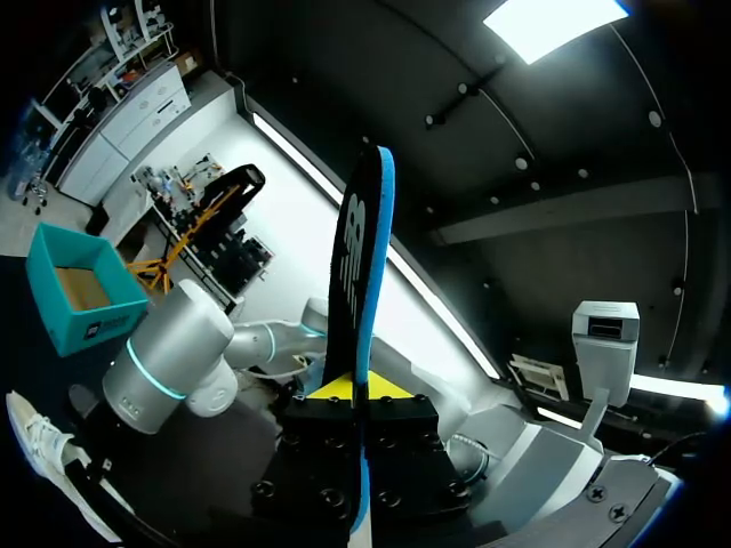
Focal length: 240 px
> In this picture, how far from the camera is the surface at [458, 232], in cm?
266.2 cm
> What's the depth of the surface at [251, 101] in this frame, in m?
2.464 m
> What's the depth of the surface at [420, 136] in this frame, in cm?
226.9 cm
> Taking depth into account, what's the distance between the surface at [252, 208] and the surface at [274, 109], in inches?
57.0 in
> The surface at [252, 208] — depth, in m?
2.829 m
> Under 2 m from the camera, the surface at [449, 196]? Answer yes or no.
no
